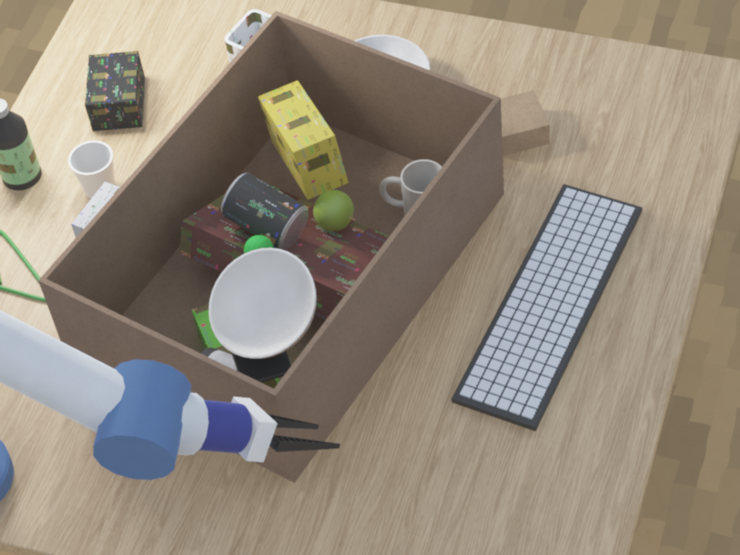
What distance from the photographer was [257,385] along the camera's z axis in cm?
237.7

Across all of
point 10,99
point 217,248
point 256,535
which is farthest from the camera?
point 10,99

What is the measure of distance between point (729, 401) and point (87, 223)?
1.359m

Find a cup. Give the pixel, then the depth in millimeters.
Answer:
(92, 166), 2898 millimeters

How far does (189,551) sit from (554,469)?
519mm

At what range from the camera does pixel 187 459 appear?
2.577 metres

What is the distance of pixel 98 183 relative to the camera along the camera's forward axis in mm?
2848

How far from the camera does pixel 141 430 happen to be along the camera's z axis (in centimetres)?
213.7

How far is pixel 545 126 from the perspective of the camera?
9.351 ft

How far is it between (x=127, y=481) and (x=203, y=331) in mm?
243

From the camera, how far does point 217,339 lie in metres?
2.615

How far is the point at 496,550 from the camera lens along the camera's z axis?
2447 millimetres

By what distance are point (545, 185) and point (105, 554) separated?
2.941ft

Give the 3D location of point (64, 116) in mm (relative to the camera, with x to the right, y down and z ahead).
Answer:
(-509, -269, 3010)

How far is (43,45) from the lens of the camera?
4121mm

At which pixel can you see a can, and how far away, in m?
(264,210), 2.612 m

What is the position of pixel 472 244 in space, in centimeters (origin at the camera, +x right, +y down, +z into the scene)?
(15.7, -5.0, 277.3)

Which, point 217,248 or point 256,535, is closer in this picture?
point 256,535
